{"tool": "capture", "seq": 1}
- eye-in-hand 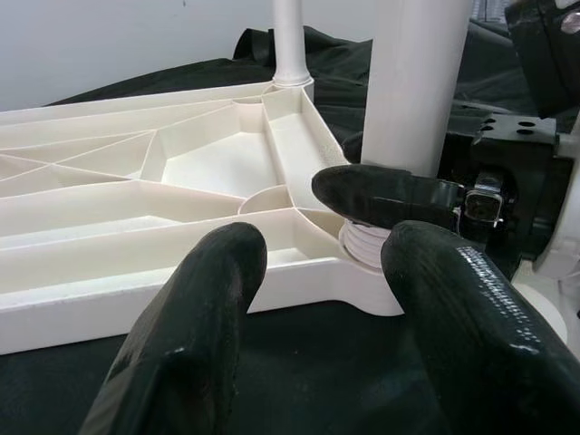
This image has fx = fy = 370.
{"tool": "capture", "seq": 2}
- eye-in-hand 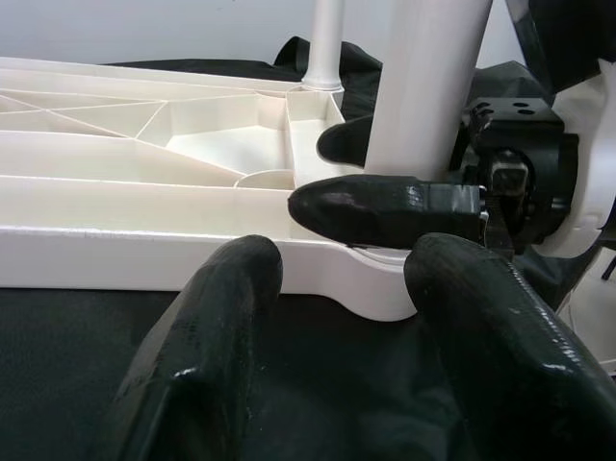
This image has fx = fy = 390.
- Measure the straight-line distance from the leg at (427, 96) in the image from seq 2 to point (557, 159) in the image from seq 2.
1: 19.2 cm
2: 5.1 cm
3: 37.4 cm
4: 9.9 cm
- 2
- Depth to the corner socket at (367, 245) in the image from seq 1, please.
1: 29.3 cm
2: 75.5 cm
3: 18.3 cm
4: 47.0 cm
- 3
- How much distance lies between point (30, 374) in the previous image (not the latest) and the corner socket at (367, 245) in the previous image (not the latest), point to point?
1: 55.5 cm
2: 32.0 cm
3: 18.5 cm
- 3
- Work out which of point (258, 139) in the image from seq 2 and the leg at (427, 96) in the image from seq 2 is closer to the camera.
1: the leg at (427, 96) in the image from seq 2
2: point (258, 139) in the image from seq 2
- 1
